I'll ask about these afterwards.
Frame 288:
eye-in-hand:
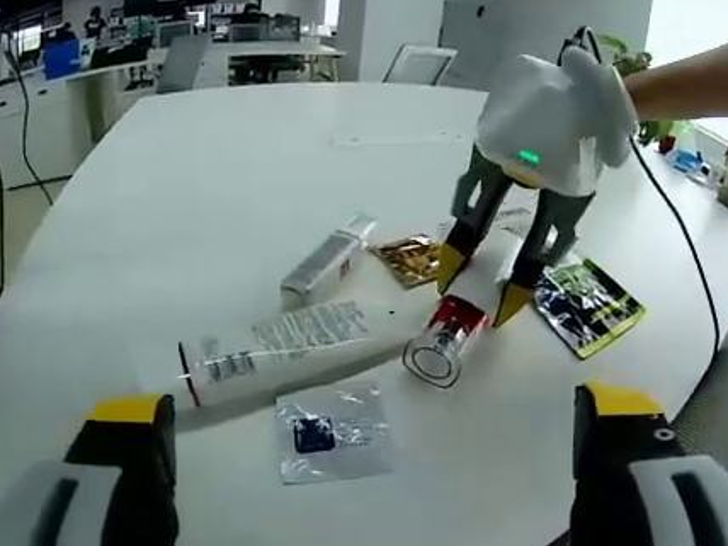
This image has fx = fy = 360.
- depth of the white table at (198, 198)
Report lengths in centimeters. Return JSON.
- {"answer_cm": 40.0}
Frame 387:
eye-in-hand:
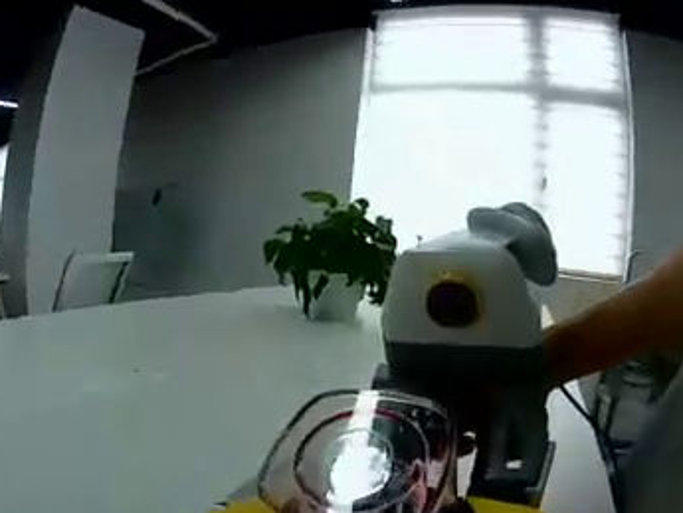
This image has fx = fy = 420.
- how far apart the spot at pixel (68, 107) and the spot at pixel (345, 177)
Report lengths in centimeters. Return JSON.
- {"answer_cm": 198.1}
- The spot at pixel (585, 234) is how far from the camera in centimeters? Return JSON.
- {"answer_cm": 220.0}
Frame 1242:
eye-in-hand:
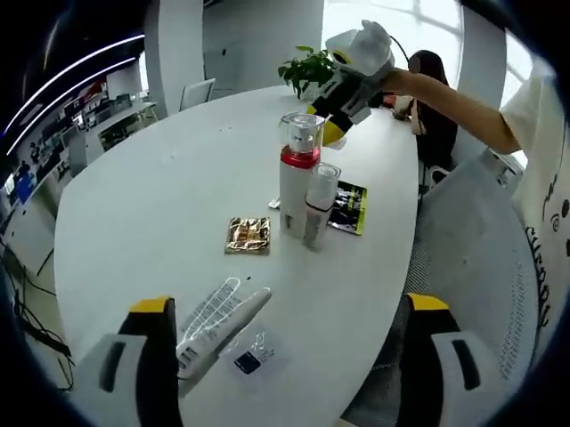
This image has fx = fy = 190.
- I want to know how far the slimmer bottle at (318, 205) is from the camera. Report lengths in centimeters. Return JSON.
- {"answer_cm": 20.0}
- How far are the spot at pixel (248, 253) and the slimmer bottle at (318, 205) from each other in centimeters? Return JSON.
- {"answer_cm": 12.0}
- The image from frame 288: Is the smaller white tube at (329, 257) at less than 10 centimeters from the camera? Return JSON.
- {"answer": false}
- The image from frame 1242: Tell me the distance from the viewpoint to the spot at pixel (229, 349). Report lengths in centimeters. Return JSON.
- {"answer_cm": 16.0}
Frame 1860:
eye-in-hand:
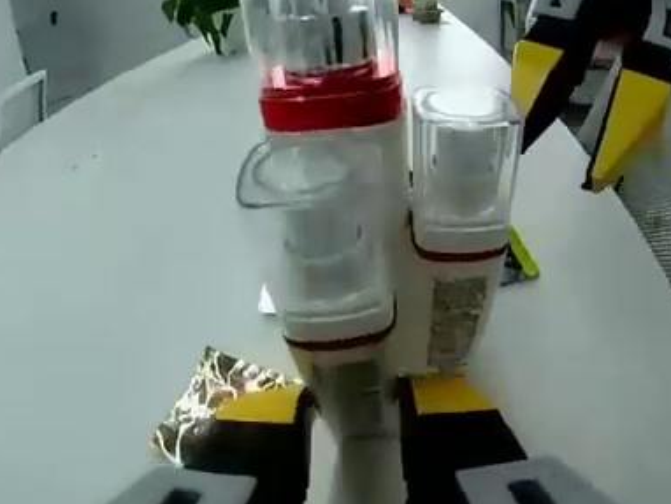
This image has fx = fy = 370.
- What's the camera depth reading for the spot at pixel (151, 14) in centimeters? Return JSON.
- {"answer_cm": 201.7}
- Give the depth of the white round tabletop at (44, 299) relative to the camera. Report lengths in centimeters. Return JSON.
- {"answer_cm": 22.6}
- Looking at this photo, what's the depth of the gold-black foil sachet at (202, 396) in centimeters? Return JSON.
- {"answer_cm": 16.4}
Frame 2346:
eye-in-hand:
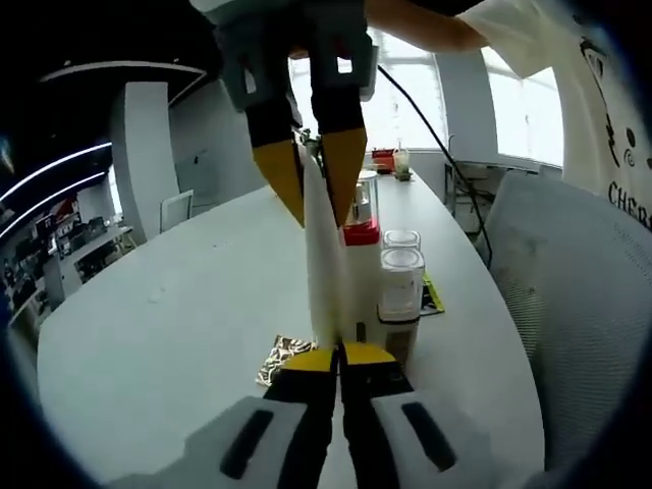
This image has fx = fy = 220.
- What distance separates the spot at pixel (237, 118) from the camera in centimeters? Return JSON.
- {"answer_cm": 235.4}
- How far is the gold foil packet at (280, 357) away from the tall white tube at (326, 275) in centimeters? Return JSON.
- {"answer_cm": 14.8}
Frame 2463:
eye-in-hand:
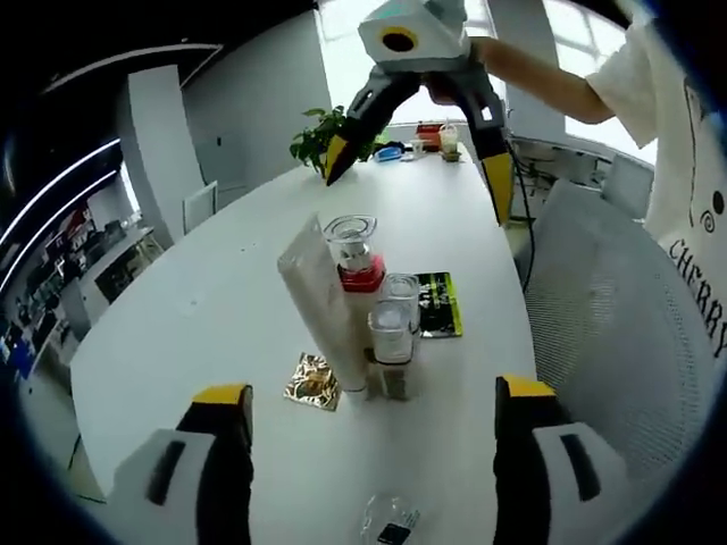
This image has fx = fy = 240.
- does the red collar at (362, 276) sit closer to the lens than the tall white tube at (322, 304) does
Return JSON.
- {"answer": false}
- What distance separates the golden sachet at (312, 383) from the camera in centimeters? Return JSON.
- {"answer_cm": 24.8}
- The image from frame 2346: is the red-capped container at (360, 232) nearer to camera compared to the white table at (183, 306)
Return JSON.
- {"answer": true}
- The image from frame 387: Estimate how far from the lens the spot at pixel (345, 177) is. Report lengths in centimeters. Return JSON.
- {"answer_cm": 274.3}
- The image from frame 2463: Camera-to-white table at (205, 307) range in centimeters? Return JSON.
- {"answer_cm": 39.5}
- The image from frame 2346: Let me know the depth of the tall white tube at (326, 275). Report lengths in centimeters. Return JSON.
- {"answer_cm": 10.5}
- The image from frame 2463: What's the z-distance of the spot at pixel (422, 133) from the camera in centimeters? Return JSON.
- {"answer_cm": 127.9}
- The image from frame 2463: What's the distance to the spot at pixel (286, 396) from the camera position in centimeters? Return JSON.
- {"answer_cm": 23.7}
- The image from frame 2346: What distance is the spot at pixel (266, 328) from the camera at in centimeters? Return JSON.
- {"answer_cm": 24.3}
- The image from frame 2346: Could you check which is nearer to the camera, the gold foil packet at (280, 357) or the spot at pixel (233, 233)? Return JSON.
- {"answer": "gold foil packet at (280, 357)"}
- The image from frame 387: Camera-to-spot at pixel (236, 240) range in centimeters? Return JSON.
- {"answer_cm": 301.6}
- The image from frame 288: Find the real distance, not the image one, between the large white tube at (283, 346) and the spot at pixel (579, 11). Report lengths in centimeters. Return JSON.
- {"answer_cm": 307.6}
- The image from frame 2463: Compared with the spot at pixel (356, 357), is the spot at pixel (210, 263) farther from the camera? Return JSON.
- {"answer": true}
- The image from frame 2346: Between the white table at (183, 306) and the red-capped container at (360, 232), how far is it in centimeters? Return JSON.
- {"answer_cm": 32.4}
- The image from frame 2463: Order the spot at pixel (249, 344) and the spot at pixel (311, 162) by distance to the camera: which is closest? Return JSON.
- {"answer": "spot at pixel (249, 344)"}
